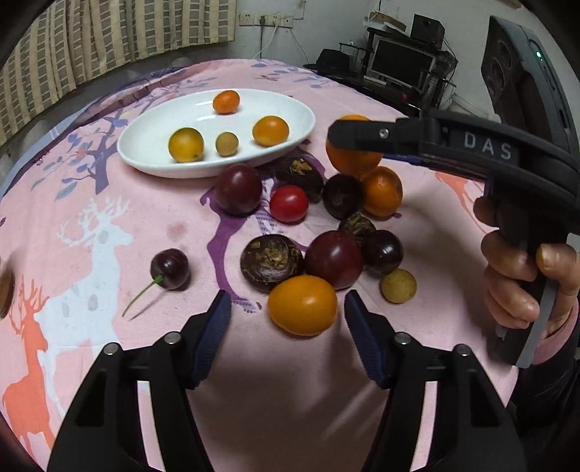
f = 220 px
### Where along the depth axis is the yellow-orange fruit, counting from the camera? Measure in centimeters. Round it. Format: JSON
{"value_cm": 11}

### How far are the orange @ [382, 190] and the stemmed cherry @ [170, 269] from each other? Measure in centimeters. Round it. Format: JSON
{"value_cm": 17}

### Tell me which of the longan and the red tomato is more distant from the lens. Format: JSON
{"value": "red tomato"}

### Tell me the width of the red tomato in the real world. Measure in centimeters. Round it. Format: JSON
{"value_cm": 3}

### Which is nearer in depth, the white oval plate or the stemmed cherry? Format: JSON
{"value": "stemmed cherry"}

